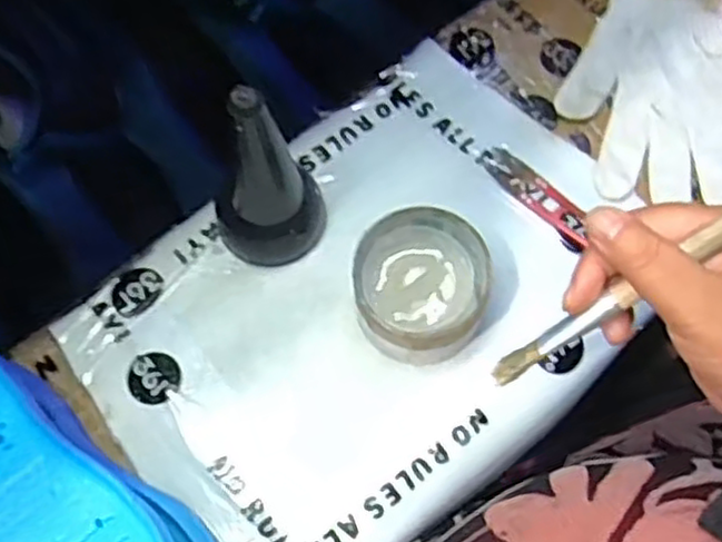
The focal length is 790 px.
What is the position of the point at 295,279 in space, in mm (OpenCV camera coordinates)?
(-41, 6, 514)

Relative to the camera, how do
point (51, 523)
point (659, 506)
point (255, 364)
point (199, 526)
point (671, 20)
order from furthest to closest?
point (671, 20)
point (255, 364)
point (199, 526)
point (51, 523)
point (659, 506)

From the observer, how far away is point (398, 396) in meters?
0.488

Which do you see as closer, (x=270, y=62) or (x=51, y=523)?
(x=51, y=523)

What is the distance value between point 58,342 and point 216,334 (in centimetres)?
9.7

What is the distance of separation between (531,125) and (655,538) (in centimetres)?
33.2

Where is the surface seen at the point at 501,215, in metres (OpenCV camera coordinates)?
(0.095, -0.037, 0.530)

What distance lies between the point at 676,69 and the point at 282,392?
0.365m

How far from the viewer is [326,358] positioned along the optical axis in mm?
498

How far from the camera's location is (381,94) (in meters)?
0.565

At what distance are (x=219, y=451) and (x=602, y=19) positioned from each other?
413 millimetres

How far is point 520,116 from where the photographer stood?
55.7cm

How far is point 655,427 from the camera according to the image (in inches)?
22.81

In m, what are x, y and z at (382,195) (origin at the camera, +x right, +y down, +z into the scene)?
(0.015, -0.051, 0.539)

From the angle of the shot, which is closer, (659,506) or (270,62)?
(659,506)

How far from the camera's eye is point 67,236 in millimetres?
604

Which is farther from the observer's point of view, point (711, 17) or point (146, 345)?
point (711, 17)

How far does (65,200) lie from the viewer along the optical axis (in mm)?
606

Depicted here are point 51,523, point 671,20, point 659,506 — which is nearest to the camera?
point 659,506

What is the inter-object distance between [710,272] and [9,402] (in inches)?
13.98

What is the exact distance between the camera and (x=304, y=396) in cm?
49.2

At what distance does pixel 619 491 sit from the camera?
0.328 metres
